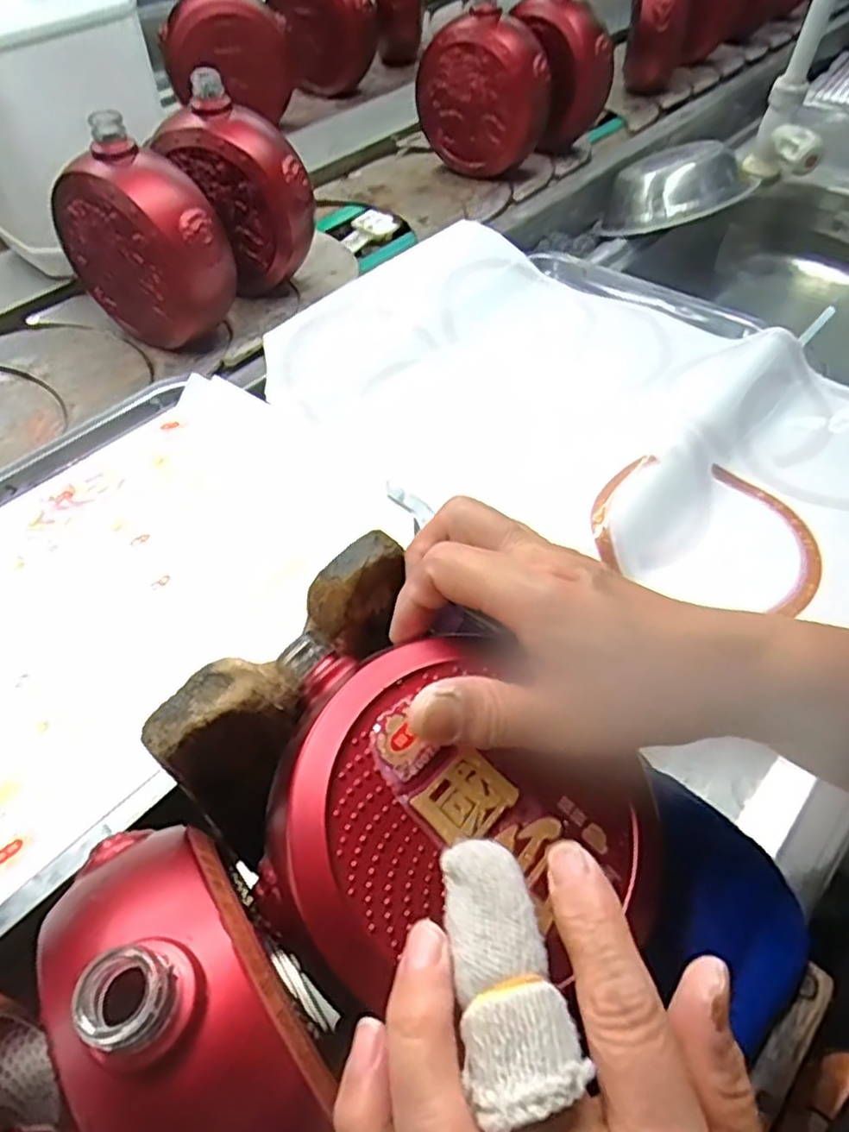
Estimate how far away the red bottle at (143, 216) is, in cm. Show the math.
Edges: (69, 163), (219, 325)
True size ≈ 16.8 cm
Apparent size = √((219 − 69)² + (325 − 163)²) = 221 px
Focal length ≈ 690 px
Depth = focal length × true size ÷ apparent size = 690 × 16.8 ÷ 221 = 52.5 cm
